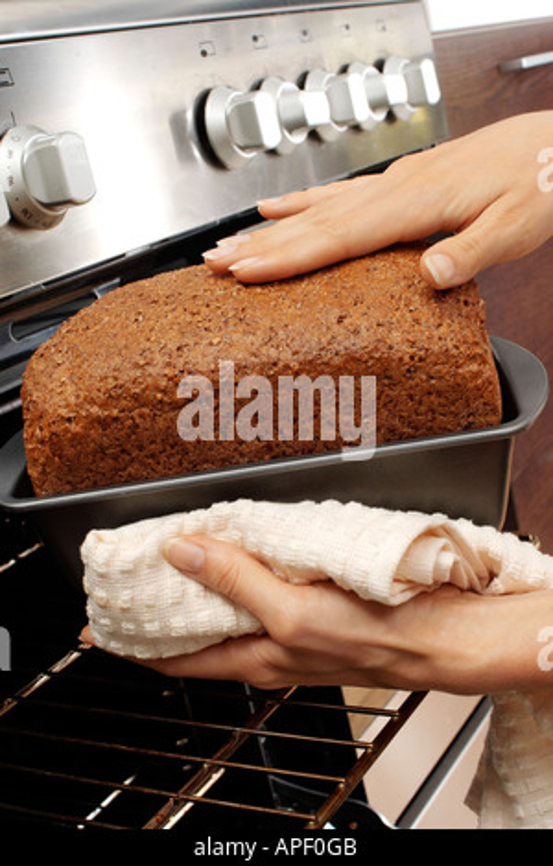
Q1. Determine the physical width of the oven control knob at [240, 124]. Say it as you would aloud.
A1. Five centimetres.

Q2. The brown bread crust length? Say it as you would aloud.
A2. Twenty-three centimetres.

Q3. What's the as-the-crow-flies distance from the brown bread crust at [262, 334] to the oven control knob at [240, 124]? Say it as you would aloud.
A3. Twenty-two centimetres.

